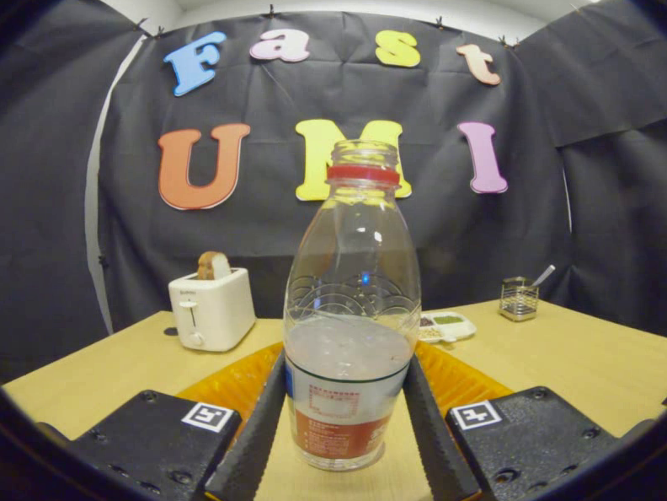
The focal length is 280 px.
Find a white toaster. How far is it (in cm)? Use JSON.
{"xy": [210, 301], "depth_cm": 43.5}
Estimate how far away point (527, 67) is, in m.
0.89
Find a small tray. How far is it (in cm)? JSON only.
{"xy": [445, 325], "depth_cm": 53.7}
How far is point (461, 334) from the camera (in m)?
0.48
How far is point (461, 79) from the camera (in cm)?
85.5
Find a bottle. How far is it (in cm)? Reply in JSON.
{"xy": [352, 304], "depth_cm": 10.0}
